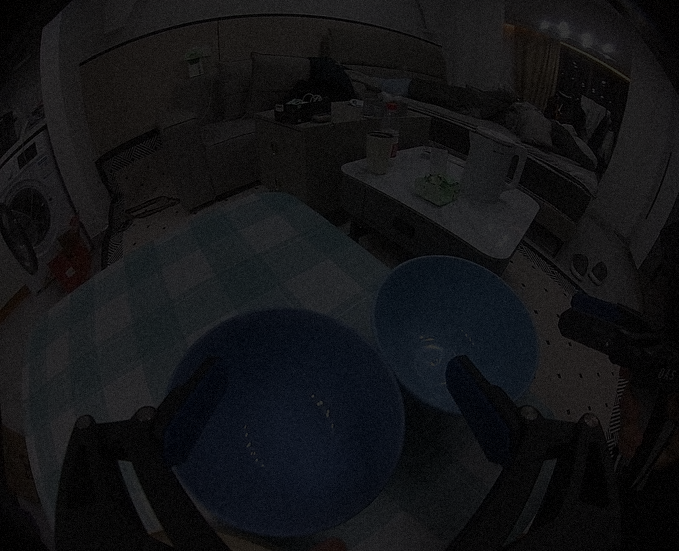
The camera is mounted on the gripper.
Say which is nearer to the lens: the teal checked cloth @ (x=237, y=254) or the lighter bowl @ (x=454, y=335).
The lighter bowl
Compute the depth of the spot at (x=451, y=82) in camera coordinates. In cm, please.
237.0 cm
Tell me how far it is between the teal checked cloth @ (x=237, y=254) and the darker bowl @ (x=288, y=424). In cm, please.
26.7 cm
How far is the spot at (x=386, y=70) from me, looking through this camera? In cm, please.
192.1 cm
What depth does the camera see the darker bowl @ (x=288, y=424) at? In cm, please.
20.8 cm
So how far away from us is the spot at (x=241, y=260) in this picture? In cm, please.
37.2 cm
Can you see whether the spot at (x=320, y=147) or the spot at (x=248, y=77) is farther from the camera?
The spot at (x=248, y=77)
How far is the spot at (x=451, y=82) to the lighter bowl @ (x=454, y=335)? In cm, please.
362.1 cm
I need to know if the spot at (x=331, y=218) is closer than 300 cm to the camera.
Yep
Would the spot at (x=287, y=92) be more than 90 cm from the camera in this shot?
Yep
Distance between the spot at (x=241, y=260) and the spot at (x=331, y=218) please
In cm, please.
87.0 cm
